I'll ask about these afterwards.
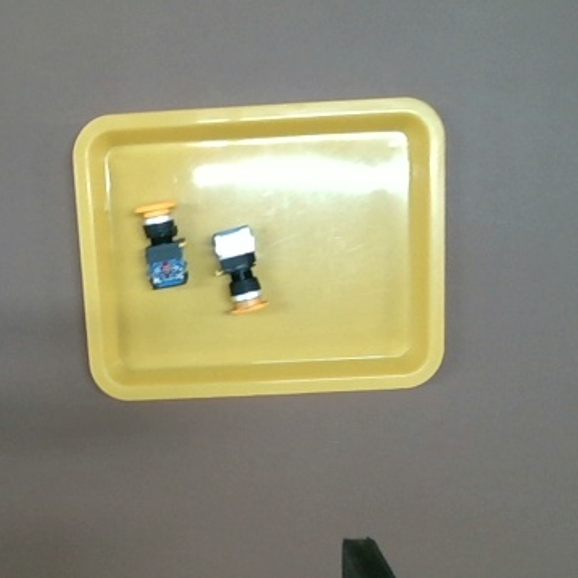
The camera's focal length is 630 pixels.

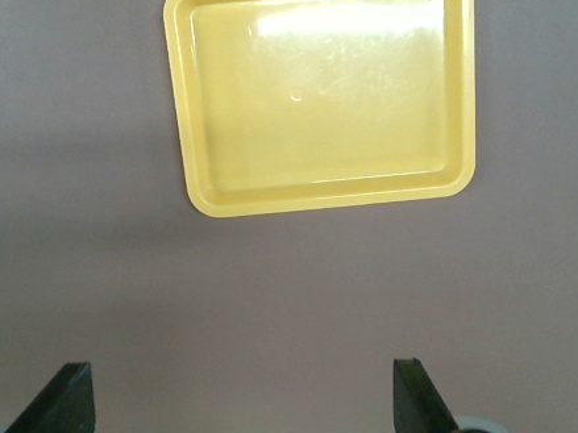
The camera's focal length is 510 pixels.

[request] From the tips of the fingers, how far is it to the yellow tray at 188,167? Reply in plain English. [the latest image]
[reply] About 43.9 centimetres from the yellow tray at 188,167.
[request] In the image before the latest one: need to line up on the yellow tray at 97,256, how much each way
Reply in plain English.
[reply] About 8.1 centimetres left and 7.2 centimetres up.
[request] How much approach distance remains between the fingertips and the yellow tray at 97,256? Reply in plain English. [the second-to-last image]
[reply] Approximately 43.3 centimetres.
